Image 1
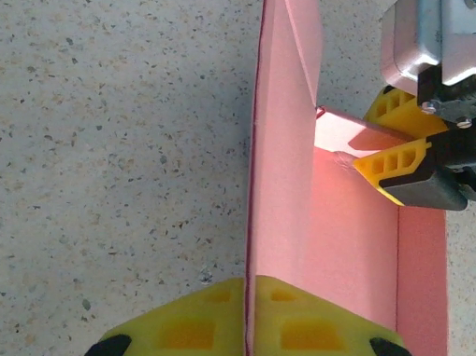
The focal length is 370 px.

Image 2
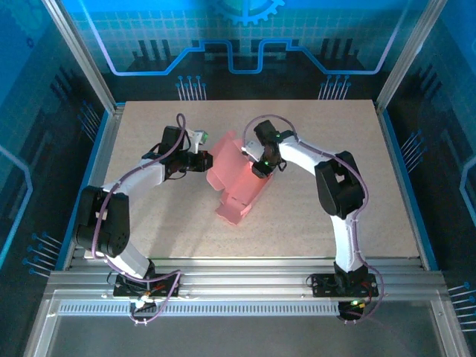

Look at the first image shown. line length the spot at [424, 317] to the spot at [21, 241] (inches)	9
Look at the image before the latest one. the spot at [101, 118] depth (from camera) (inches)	8
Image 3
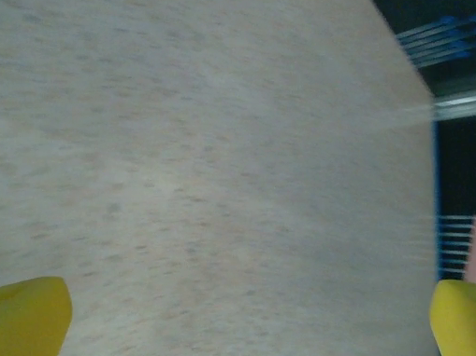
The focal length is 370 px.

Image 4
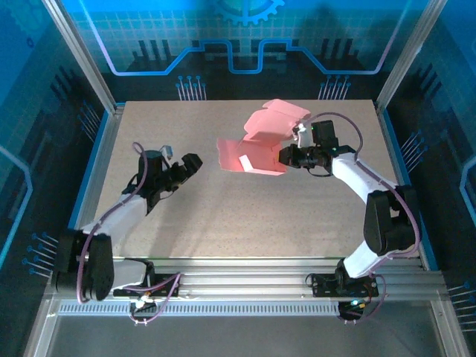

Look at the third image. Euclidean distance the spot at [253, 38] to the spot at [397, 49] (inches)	17
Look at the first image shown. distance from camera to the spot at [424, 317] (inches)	9
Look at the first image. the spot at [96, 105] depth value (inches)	8
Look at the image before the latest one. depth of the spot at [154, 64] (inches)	9
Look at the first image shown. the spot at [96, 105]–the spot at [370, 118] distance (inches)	7
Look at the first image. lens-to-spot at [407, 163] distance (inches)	8
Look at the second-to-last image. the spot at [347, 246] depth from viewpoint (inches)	17
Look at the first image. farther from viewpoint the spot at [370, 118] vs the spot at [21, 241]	spot at [370, 118]
